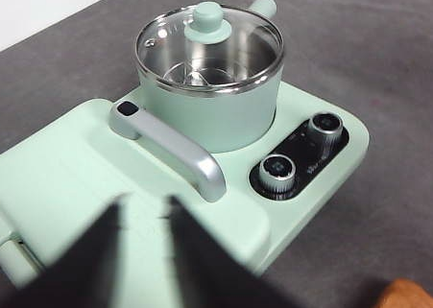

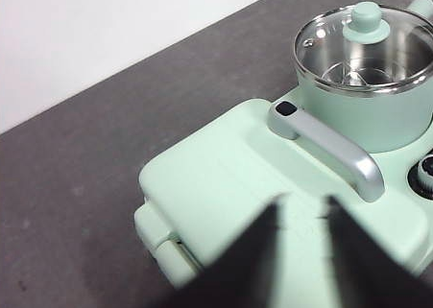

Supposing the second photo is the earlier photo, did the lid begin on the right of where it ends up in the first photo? yes
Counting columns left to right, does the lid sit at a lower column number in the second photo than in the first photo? no
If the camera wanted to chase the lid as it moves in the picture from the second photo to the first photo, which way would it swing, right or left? left
